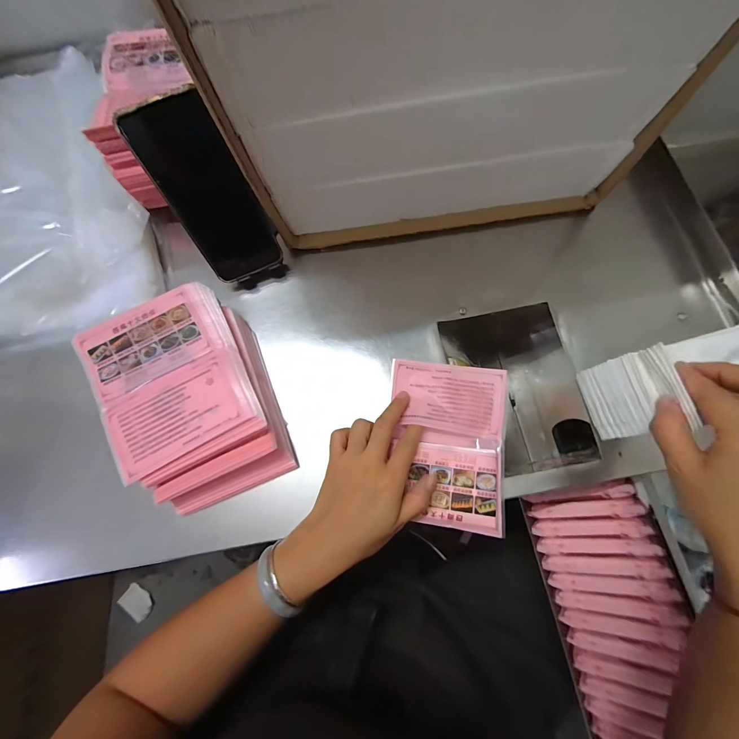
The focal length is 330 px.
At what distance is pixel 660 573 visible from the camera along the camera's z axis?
1.043ft

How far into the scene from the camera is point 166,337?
0.333 m

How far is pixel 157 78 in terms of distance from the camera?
0.361 meters

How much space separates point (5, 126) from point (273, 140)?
0.411 m

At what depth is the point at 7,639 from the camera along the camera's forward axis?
2.573ft

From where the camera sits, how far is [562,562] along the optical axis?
0.375m

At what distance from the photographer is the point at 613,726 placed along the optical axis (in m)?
0.336

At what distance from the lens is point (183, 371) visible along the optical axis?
0.322m

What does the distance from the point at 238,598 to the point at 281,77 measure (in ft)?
1.456

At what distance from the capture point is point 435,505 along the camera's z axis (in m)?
0.305

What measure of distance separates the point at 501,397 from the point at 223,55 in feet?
1.167

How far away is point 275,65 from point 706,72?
1.103ft

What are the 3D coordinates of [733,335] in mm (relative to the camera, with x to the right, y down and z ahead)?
(283, -26, 253)

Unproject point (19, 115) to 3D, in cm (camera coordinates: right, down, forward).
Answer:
(-45.2, -32.7, 42.0)

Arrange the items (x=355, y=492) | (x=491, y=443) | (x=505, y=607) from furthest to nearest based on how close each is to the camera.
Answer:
(x=505, y=607) > (x=491, y=443) > (x=355, y=492)

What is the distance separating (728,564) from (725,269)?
0.316 m

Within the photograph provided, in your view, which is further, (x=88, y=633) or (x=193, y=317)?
(x=88, y=633)

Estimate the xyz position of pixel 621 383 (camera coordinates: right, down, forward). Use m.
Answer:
(0.219, 0.012, 0.282)

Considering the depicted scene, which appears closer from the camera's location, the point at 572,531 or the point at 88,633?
the point at 572,531

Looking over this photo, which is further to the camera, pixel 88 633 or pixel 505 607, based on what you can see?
pixel 88 633

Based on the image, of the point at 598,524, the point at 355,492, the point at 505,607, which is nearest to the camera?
the point at 355,492

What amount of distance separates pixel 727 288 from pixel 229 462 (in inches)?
21.31

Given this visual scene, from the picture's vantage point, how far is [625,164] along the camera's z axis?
13.29 inches
